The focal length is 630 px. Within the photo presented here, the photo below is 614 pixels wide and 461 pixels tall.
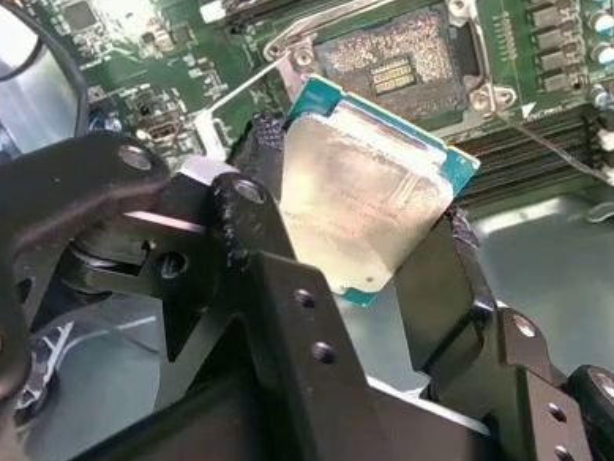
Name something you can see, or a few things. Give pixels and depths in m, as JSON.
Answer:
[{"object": "cpu", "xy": [362, 191], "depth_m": 0.145}]

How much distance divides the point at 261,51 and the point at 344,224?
0.16 m

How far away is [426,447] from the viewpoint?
83 mm

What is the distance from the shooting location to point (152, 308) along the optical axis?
37.9cm

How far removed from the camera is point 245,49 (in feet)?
0.93

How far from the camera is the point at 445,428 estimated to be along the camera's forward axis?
0.09 metres

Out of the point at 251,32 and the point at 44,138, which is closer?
the point at 251,32

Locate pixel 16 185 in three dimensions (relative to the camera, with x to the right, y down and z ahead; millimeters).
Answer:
(-39, -6, 84)

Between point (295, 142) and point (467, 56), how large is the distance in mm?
169

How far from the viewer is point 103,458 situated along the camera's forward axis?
0.200 ft

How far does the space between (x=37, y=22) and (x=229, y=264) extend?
0.735ft

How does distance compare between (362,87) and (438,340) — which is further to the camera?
(362,87)

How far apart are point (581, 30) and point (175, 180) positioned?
22.8 centimetres

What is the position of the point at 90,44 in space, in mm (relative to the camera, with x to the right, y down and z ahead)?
(-97, -84, 282)

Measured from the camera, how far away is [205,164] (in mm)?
124

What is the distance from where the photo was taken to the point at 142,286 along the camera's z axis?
0.10 m

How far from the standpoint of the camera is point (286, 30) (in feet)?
0.90

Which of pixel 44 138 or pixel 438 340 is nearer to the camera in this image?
pixel 438 340
